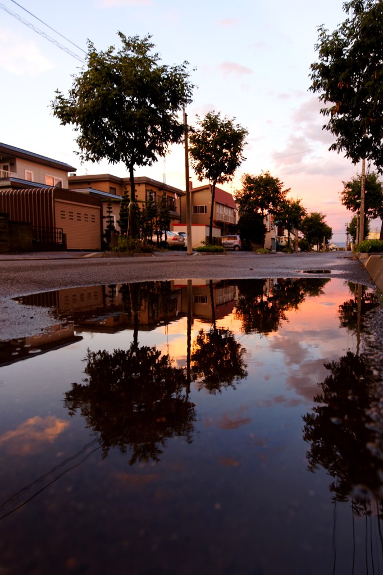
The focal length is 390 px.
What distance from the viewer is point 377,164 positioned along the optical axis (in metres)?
11.8

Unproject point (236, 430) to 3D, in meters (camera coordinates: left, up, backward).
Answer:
(-0.18, -0.58, -1.59)

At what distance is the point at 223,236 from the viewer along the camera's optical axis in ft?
160

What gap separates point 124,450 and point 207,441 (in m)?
0.32

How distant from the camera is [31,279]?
7641 millimetres

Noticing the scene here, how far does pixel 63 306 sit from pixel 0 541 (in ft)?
13.3

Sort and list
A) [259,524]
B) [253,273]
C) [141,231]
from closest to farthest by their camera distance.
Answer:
[259,524] → [253,273] → [141,231]

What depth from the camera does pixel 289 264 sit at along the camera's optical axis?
13953 mm

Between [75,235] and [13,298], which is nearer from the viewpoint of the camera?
[13,298]

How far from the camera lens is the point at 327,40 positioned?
35.0 ft

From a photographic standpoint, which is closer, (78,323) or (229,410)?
(229,410)

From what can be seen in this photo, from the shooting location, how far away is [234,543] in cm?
102

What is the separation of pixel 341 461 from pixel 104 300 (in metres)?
4.40

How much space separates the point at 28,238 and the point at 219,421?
71.0 feet

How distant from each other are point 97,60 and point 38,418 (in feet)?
80.7

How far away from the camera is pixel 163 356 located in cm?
271

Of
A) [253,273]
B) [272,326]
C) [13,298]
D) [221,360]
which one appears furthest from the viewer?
[253,273]

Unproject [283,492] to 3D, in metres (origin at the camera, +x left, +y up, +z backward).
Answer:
(-0.28, -0.63, -1.20)

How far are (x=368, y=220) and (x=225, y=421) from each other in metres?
56.6

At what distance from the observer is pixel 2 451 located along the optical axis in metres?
1.50

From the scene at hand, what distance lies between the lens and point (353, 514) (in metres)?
1.12

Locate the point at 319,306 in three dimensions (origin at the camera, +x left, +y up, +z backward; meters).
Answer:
(-1.64, -0.25, -4.99)

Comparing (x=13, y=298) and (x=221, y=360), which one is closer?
(x=221, y=360)
